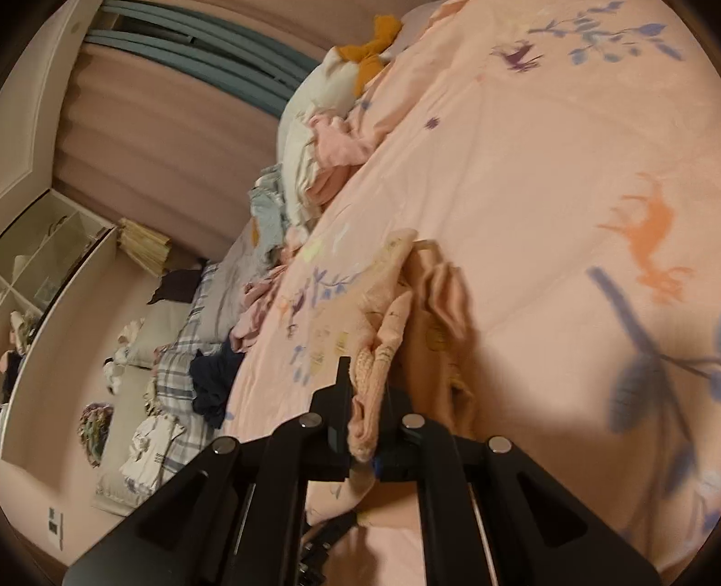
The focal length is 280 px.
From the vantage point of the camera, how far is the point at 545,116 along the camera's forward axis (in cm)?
18.3

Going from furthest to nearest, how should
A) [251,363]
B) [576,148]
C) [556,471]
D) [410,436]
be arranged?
[251,363] → [576,148] → [556,471] → [410,436]

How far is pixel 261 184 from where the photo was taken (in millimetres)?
717

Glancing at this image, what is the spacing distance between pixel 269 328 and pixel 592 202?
0.636 metres

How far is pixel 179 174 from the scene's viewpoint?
1287mm

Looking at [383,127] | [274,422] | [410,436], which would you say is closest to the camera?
[410,436]

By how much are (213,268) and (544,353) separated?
5.193 feet

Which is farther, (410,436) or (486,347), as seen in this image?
(486,347)

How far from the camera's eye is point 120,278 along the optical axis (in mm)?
1368

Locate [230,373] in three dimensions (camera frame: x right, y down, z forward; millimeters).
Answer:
(-370, 229, 718)

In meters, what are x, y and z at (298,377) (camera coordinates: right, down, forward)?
(-0.094, 0.127, 0.406)

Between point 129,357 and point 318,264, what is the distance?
1320mm

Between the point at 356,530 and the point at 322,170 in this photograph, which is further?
the point at 322,170

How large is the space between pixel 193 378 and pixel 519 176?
85.6 centimetres

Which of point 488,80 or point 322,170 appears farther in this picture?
point 322,170

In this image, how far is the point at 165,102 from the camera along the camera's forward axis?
0.972 m

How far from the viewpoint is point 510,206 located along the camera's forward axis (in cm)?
19.5

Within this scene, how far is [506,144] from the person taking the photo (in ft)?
0.721

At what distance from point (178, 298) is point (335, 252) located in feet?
4.226

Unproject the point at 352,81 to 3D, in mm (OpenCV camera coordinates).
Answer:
(-24, -625, 657)

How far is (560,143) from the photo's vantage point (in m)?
0.163

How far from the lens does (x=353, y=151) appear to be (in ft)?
1.598

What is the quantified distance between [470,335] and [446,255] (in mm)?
86
